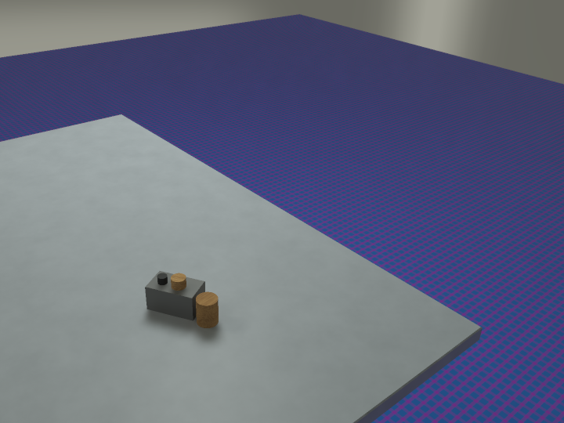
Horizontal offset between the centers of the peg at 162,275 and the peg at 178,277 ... 3 centimeters
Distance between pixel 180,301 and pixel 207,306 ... 5 centimeters
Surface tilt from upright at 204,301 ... 89°
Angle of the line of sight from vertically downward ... 60°
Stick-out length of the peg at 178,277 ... 2 centimeters
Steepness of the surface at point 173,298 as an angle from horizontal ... 89°
